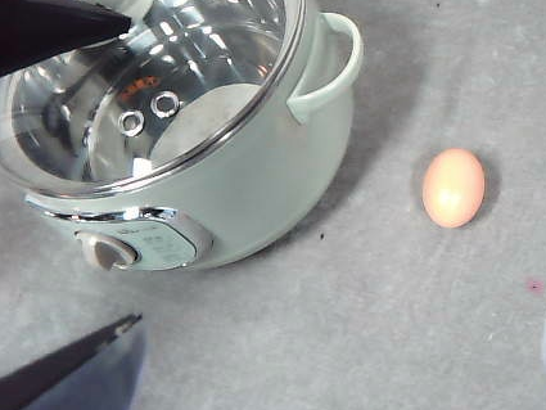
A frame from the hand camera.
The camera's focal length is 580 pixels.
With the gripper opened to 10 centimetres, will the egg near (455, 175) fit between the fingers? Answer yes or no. yes
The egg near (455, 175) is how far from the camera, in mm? Maybe 395 millimetres.
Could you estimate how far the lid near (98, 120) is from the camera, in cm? Somewhere near 44.5 centimetres.
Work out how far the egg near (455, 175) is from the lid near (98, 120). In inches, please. About 10.8 inches.
